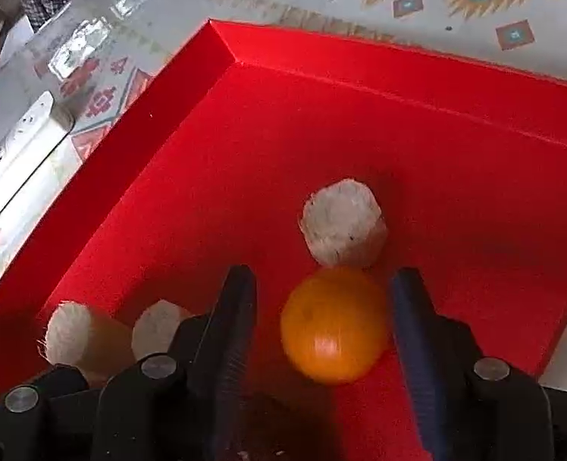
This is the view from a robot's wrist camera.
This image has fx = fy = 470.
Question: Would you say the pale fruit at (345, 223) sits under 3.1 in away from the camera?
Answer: nope

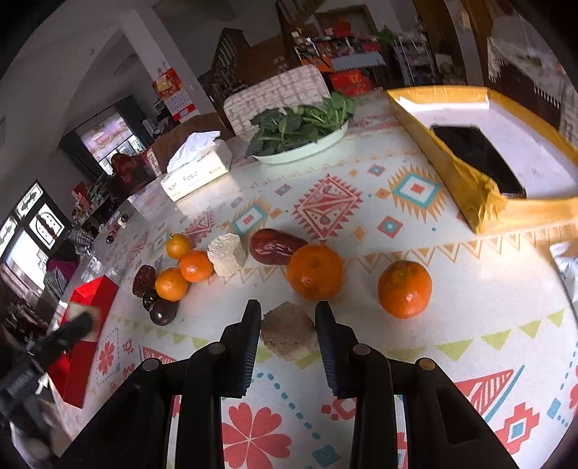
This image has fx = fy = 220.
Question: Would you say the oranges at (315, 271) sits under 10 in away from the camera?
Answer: yep

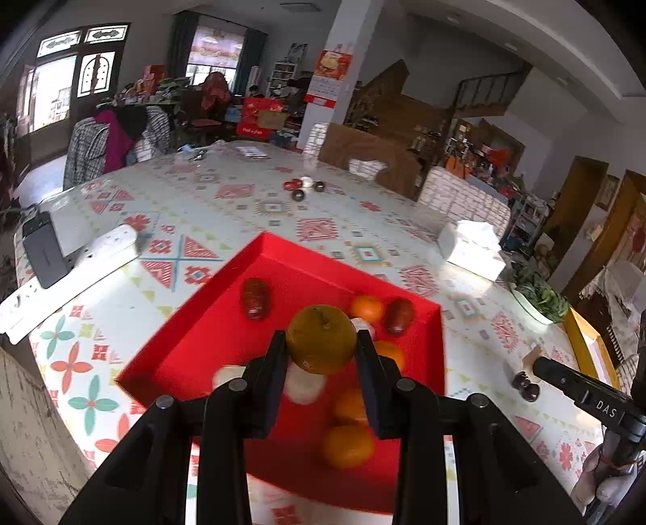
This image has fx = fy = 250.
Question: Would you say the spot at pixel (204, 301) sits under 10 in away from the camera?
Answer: yep

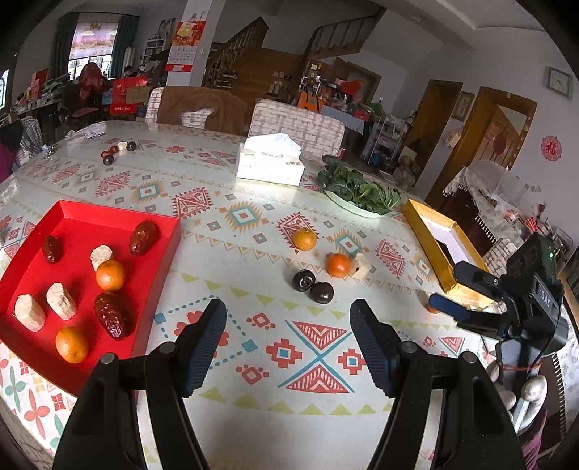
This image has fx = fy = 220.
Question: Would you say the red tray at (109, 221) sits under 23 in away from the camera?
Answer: yep

